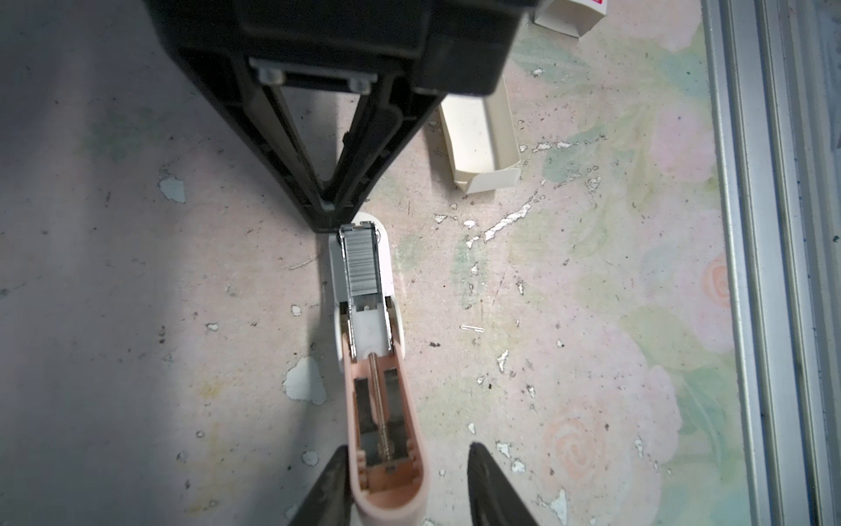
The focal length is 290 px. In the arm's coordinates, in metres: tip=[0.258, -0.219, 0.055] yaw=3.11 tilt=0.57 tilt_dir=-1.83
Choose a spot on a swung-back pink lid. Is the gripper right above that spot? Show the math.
Swung-back pink lid: at (386, 498)
Where the gripper would land: (406, 458)
Offset right in the image ≈ -0.008 m
Offset up in the image ≈ -0.002 m
Image right, in the arm's axes = (cos(yaw), sin(yaw)) = (cos(3.11), sin(3.11)) = (-1.000, 0.032)
Image up, in the arm's axes = (-sin(yaw), cos(yaw)) = (-0.032, -1.000)
Move = offset right × image right + offset up × image up = -0.008 × (-1.000, 0.032) + (-0.002) × (-0.032, -1.000) = (0.008, 0.002) m
Goal = tip + move = (0.258, -0.219) + (0.008, 0.002) = (0.266, -0.217) m
Length of the move = √(0.008² + 0.002²) = 0.008 m
Lined up (within 0.02 m)? 0.008 < 0.02, so yes
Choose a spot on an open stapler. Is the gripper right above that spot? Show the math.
Open stapler: at (386, 273)
Where the gripper would land: (406, 458)
Offset right in the image ≈ -0.004 m
Offset up in the image ≈ 0.060 m
Image right, in the arm's axes = (cos(yaw), sin(yaw)) = (cos(3.11), sin(3.11)) = (-1.000, 0.032)
Image up, in the arm's axes = (-sin(yaw), cos(yaw)) = (-0.032, -1.000)
Move = offset right × image right + offset up × image up = -0.004 × (-1.000, 0.032) + 0.060 × (-0.032, -1.000) = (0.002, -0.060) m
Goal = tip + move = (0.258, -0.219) + (0.002, -0.060) = (0.260, -0.279) m
Length of the move = √(0.002² + (-0.060)²) = 0.060 m
Lined up (within 0.02 m)? 0.060 ≥ 0.02, so no
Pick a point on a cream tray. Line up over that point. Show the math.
Cream tray: at (482, 141)
Where the gripper would land: (406, 458)
Offset right in the image ≈ 0.048 m
Offset up in the image ≈ 0.128 m
Image right, in the arm's axes = (cos(yaw), sin(yaw)) = (cos(3.11), sin(3.11)) = (-1.000, 0.032)
Image up, in the arm's axes = (-sin(yaw), cos(yaw)) = (-0.032, -1.000)
Move = offset right × image right + offset up × image up = 0.048 × (-1.000, 0.032) + 0.128 × (-0.032, -1.000) = (-0.052, -0.126) m
Goal = tip + move = (0.258, -0.219) + (-0.052, -0.126) = (0.206, -0.345) m
Length of the move = √((-0.052)² + (-0.126)²) = 0.136 m
Lined up to begin with (within 0.02 m)? 0.136 ≥ 0.02, so no
